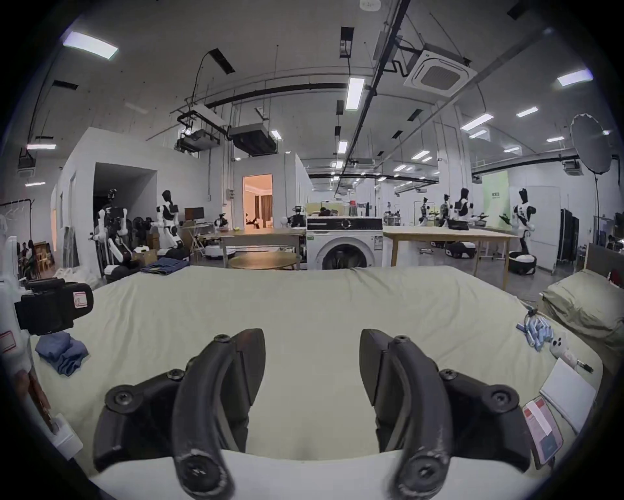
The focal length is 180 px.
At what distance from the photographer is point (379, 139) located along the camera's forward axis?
789.7cm

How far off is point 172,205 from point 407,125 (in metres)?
9.49

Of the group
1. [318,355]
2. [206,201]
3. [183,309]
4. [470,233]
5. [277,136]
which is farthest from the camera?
[277,136]

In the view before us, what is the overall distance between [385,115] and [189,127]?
7312 mm

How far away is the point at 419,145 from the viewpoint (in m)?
6.62

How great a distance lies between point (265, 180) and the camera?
6527mm

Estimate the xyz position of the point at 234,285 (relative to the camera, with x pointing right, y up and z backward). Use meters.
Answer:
(-0.339, -0.157, -0.756)

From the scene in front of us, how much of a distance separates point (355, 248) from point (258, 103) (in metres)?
6.98

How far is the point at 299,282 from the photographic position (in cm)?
80.3

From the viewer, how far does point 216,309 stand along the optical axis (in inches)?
21.00

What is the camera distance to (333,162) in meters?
8.23

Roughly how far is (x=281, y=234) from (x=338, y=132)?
8.50m

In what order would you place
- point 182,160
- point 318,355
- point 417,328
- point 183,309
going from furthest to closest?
point 182,160 → point 183,309 → point 417,328 → point 318,355

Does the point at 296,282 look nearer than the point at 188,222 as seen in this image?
Yes

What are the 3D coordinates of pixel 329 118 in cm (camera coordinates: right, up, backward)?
(78.2, 574.6, -678.9)

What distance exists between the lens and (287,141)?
26.536 feet

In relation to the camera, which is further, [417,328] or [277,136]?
[277,136]

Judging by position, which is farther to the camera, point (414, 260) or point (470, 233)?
point (414, 260)

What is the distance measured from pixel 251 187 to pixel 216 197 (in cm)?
150.8

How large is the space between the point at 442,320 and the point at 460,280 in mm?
446

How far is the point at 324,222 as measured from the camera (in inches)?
52.71

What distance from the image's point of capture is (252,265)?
1.62 metres

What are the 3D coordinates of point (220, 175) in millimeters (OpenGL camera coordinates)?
(-3046, 2491, -5367)
